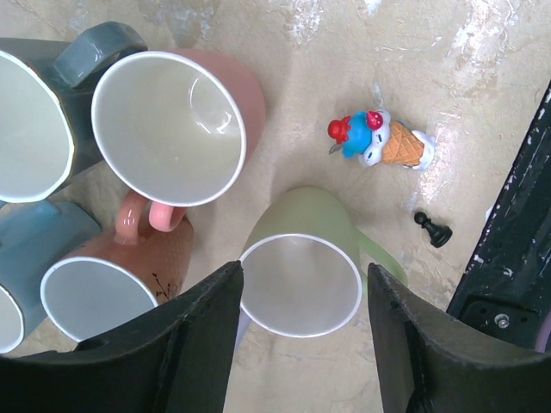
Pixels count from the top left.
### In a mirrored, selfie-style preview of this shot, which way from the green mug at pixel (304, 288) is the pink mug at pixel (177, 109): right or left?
Right

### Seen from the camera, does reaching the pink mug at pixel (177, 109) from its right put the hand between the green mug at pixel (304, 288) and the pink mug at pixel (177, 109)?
Yes

